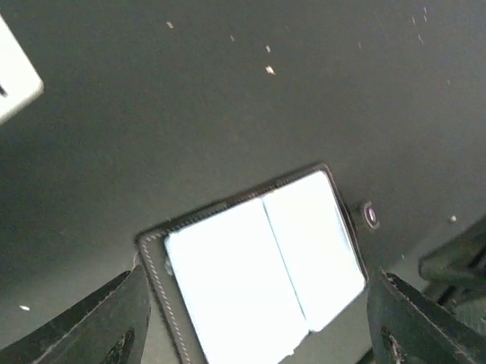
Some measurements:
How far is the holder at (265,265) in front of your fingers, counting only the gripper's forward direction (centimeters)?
9.7 cm
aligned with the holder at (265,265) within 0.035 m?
nope
